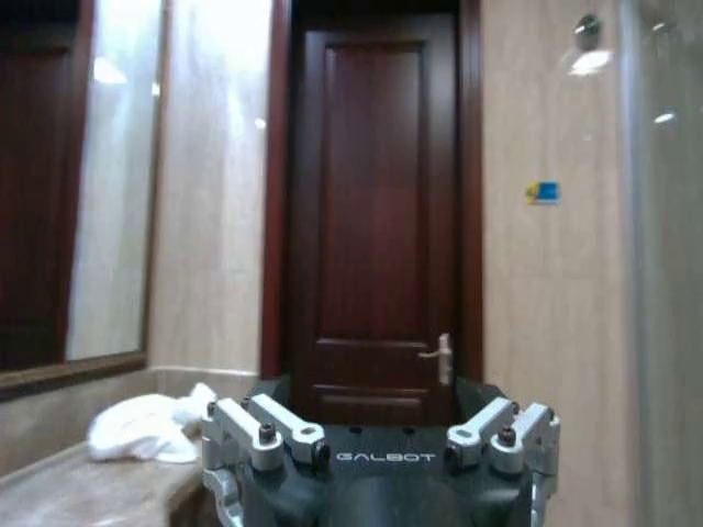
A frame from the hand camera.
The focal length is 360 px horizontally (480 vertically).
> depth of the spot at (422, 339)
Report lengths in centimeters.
~140.5 cm.
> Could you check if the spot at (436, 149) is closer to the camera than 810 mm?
No.
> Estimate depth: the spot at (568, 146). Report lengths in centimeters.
~133.5 cm.
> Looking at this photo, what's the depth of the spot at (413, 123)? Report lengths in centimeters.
~148.2 cm.
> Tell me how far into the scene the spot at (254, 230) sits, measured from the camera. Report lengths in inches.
~54.3 in.
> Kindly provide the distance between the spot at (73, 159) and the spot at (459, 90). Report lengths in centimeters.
~155.2 cm.
